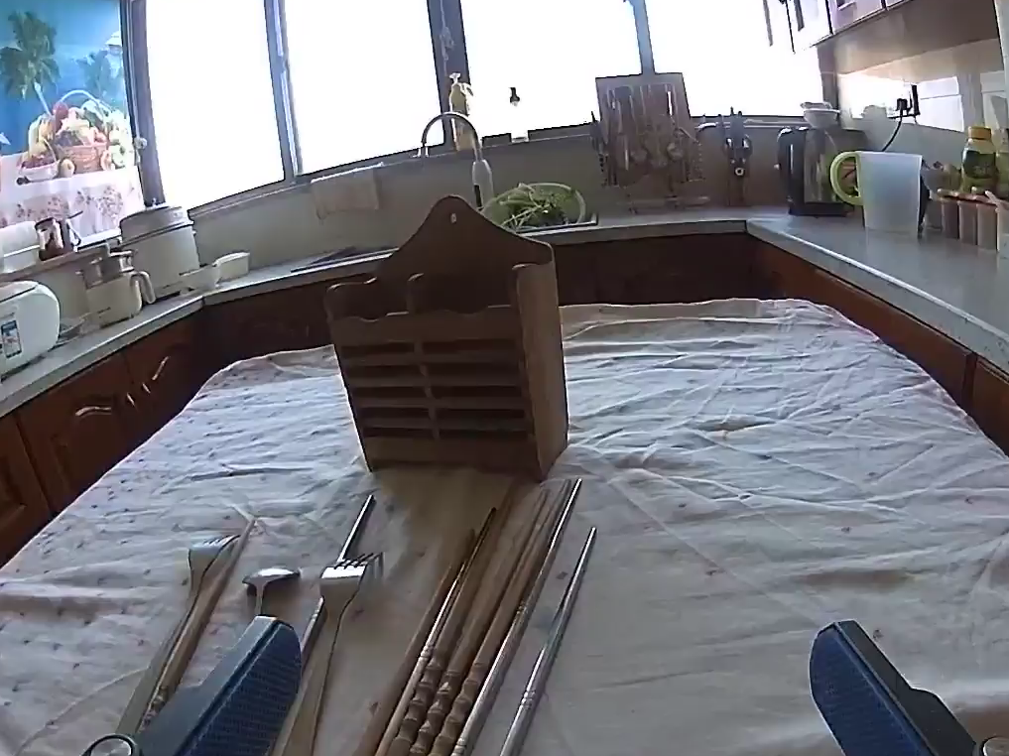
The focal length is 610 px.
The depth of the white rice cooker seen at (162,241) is 156 cm.
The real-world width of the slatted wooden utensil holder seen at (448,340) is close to 16 cm.
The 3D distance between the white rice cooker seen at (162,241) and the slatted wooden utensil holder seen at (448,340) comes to 176 cm.
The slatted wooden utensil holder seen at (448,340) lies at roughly 38 cm from the camera.
